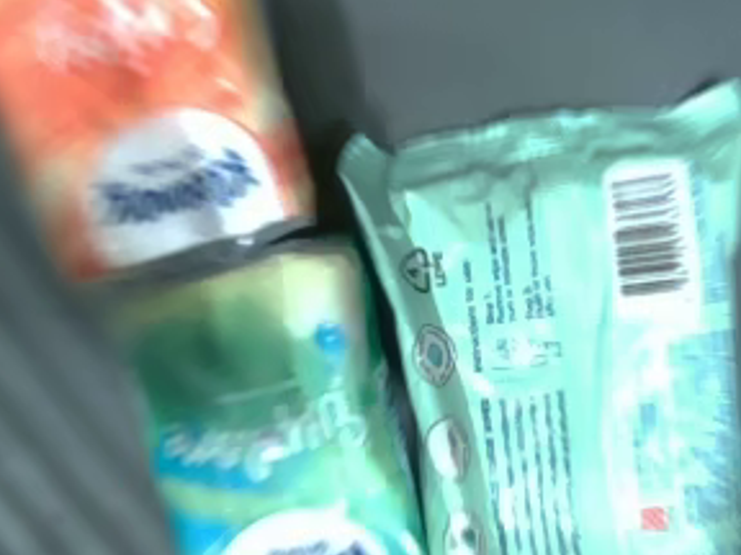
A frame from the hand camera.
Input: What length does the white printed label at 178,183 have?
Output: Probably 3.5 centimetres.
Input: the white printed label at 178,183, width
Output: 2.4 centimetres, roughly.
